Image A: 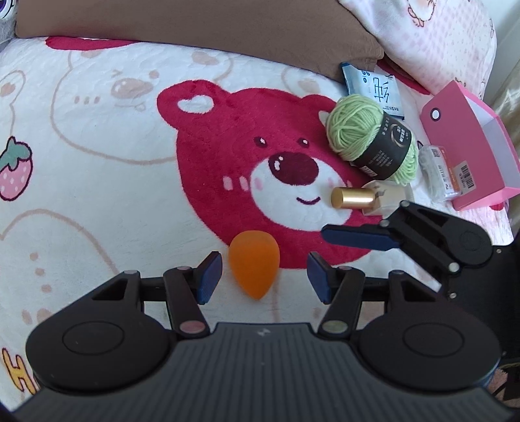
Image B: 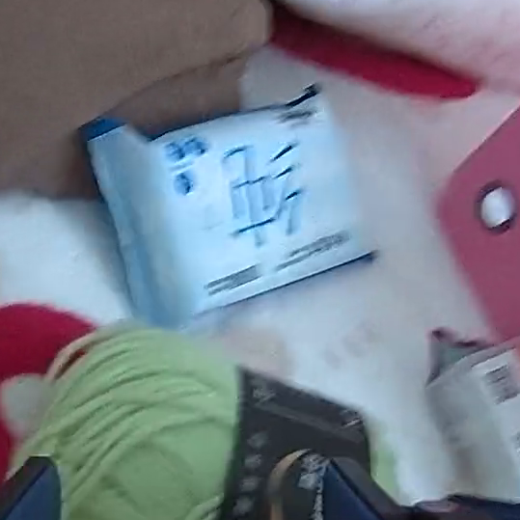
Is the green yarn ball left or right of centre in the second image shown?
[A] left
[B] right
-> [A] left
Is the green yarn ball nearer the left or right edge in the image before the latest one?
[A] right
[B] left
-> [A] right
